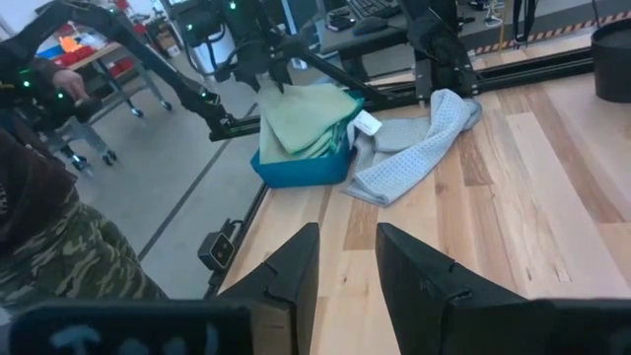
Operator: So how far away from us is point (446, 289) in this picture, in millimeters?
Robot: 62
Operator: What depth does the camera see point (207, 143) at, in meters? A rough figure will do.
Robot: 3.19
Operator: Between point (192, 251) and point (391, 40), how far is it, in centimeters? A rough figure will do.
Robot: 163
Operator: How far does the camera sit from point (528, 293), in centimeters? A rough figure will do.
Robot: 34
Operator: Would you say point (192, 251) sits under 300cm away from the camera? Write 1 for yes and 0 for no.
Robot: 1
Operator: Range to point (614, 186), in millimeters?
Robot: 403
